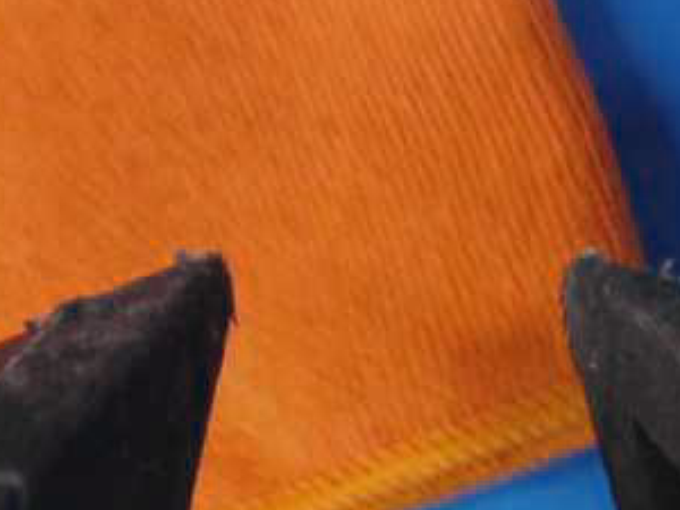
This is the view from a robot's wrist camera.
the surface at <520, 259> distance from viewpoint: 8.6 inches
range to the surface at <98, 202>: 9.1 inches
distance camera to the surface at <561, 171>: 8.6 inches
